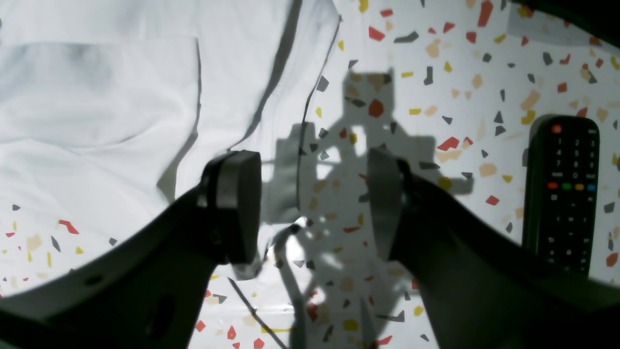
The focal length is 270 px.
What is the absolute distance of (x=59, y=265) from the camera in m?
0.220

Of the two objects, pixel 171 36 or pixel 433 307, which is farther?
pixel 171 36

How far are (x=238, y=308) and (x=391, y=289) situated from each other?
0.129 meters

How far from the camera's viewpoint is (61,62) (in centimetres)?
22.1

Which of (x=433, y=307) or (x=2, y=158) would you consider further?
(x=2, y=158)

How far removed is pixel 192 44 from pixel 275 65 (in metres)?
0.072

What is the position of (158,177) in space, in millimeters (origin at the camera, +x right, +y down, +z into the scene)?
(-129, 2, 223)

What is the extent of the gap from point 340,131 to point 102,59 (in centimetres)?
20.9

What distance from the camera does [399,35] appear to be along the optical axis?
0.705ft

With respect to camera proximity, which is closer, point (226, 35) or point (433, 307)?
point (433, 307)

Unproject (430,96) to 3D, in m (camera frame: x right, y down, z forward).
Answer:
(0.098, -0.064, 0.217)

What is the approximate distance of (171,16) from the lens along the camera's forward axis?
0.722ft

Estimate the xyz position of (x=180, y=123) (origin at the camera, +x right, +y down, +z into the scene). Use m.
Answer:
(-0.110, -0.043, 0.224)

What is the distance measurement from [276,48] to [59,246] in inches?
9.69

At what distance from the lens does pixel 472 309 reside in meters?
0.059

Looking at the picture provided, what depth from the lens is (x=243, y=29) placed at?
8.66 inches

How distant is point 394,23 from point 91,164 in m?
0.276

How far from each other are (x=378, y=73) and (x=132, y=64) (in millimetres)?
205

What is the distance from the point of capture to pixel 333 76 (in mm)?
219

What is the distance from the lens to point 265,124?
0.733 ft

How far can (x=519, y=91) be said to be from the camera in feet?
0.714
